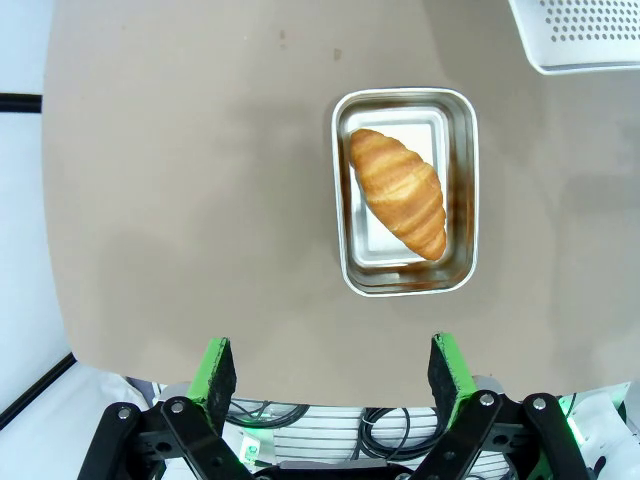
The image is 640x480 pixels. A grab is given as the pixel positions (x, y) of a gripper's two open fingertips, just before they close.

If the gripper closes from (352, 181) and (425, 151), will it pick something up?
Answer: Yes

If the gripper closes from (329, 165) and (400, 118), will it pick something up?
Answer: No

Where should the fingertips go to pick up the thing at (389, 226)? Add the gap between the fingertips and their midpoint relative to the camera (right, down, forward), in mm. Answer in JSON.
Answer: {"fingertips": [[358, 209], [444, 178]], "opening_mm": 90, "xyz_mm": [79, -49, 340]}

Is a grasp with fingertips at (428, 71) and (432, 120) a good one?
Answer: Yes

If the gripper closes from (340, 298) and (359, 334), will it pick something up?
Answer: No

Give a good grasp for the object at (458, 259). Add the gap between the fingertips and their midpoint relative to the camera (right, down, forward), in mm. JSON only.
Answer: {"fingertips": [[446, 183], [482, 180]], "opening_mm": 40, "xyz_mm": [146, -64, 343]}

